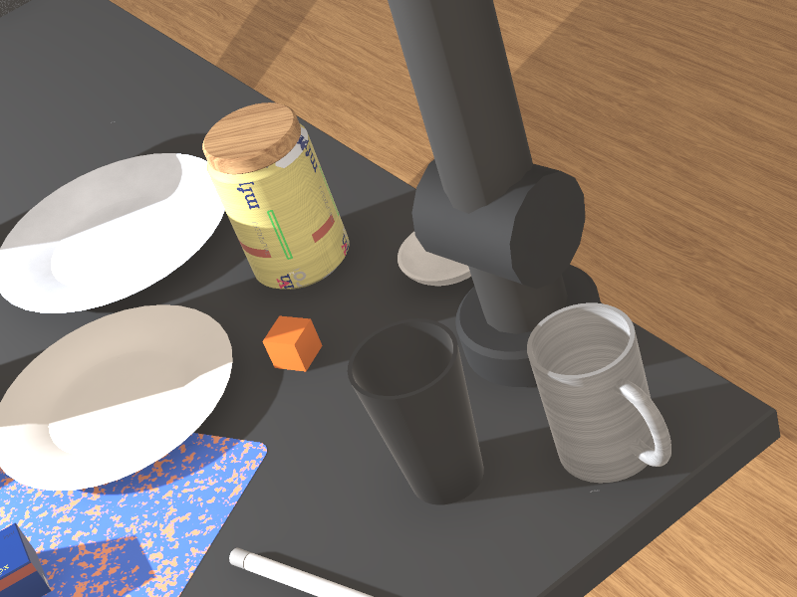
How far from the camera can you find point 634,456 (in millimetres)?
885

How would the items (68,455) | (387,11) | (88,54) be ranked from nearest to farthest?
1. (68,455)
2. (88,54)
3. (387,11)

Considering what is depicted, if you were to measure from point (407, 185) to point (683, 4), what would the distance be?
6.250 feet

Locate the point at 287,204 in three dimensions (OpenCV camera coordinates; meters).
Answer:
(-0.086, -0.073, 1.084)

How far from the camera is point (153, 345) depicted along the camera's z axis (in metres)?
1.128

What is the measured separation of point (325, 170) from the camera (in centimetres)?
126.3

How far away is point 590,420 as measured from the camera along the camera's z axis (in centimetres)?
85.9

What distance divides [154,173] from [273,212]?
273 mm

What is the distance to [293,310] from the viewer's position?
1121mm

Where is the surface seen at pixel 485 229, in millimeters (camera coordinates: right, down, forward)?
(56, -45, 901)

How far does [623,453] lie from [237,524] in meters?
0.271

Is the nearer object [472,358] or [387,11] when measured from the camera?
[472,358]

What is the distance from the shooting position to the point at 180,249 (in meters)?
1.213

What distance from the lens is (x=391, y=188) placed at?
1.212 m

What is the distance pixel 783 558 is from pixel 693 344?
0.439 metres

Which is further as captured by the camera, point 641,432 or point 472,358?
point 472,358

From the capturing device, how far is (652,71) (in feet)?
9.140

